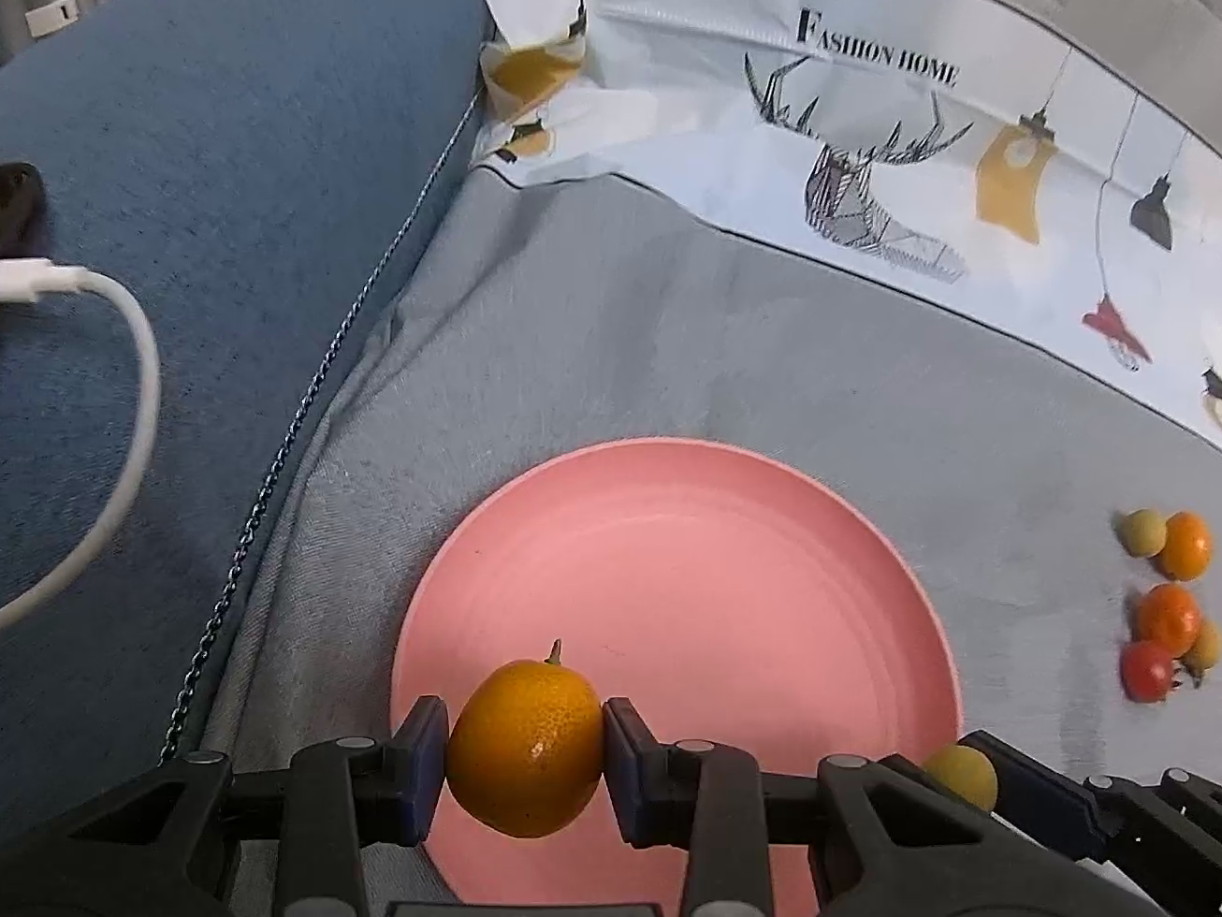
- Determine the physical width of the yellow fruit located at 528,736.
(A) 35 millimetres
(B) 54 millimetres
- A
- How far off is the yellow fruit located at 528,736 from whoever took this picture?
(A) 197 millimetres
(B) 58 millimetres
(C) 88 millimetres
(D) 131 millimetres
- D
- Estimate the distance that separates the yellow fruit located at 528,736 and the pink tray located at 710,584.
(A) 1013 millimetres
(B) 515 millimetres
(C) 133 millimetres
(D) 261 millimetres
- C
